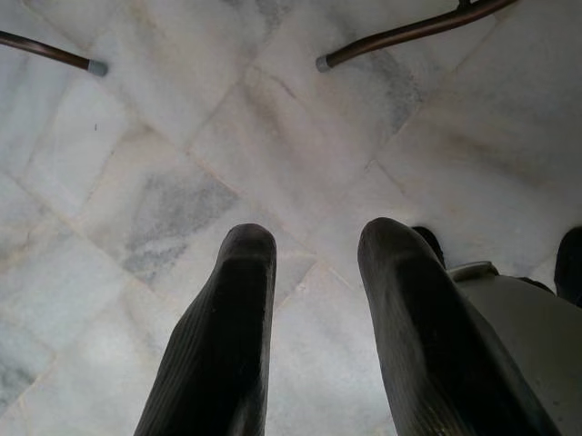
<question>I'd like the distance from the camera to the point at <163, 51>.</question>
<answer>703 millimetres</answer>
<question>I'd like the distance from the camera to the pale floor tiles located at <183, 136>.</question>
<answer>700 millimetres</answer>
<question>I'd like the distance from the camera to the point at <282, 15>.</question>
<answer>667 millimetres</answer>
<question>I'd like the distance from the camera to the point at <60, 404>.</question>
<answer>757 millimetres</answer>
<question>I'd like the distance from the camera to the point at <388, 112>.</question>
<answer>646 millimetres</answer>
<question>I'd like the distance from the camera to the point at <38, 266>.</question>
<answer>756 millimetres</answer>
